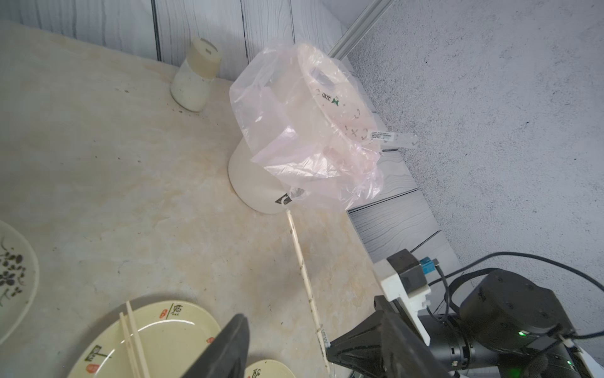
To bring the tool in line with the white bin at (251, 182), nudge it left.
The camera sees the white bin at (251, 182) at a depth of 38 centimeters.
